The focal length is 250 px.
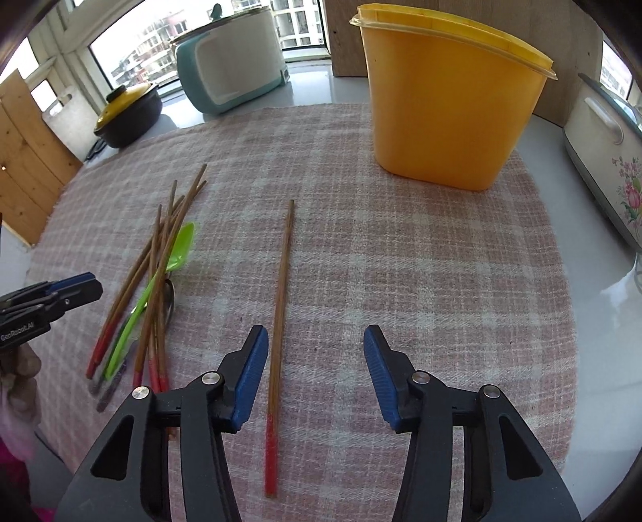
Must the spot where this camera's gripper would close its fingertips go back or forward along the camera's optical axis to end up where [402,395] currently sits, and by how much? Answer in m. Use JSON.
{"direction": "back", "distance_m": 0.061}

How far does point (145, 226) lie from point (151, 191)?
58 millimetres

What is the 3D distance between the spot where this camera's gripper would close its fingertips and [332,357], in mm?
27

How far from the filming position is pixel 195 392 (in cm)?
6.6

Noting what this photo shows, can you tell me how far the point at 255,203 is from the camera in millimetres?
208

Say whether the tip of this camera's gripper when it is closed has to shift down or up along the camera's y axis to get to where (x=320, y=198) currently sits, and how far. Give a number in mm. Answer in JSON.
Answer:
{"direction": "up", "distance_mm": 94}

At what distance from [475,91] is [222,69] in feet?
1.032

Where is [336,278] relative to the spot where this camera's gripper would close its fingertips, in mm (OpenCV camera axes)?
(12, -29, 39)

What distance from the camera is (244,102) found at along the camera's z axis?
0.314 metres

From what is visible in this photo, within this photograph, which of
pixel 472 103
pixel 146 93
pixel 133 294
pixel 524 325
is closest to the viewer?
pixel 472 103

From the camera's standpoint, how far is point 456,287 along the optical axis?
15.2cm

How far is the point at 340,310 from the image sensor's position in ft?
0.519

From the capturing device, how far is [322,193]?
202mm

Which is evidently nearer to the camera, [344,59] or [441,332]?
[441,332]

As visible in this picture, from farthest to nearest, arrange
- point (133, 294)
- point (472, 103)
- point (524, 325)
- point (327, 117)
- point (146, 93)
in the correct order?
point (146, 93) → point (327, 117) → point (133, 294) → point (524, 325) → point (472, 103)

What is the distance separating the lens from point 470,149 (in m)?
0.143

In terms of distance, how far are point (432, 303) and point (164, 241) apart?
232 mm

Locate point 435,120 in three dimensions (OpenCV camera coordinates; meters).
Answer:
(0.081, -0.100, 0.132)

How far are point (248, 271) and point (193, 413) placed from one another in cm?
13.0

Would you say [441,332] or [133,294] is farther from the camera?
[133,294]

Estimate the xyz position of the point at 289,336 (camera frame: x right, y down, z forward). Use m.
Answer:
(-0.017, 0.045, 0.155)

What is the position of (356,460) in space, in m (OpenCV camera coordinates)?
(0.024, 0.116, 0.114)

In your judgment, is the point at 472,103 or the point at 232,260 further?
the point at 232,260

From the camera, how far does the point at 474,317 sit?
0.462 feet

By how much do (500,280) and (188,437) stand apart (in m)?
0.202

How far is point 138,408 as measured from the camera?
5.3cm

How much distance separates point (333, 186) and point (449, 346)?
6.09 inches
